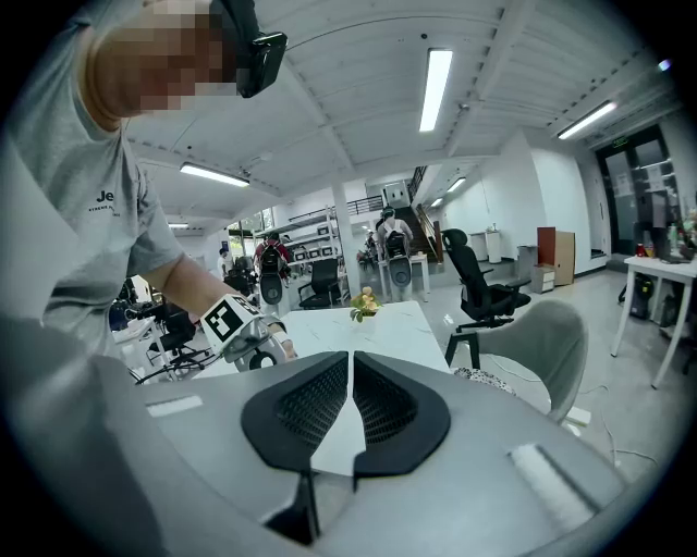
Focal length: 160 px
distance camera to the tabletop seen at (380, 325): 0.6 m.
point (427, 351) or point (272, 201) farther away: Point (272, 201).
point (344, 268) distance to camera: 3.7 m.
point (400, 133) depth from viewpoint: 2.2 m.
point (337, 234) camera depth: 3.6 m.
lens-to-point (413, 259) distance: 2.6 m.
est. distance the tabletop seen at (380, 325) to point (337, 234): 3.2 m.
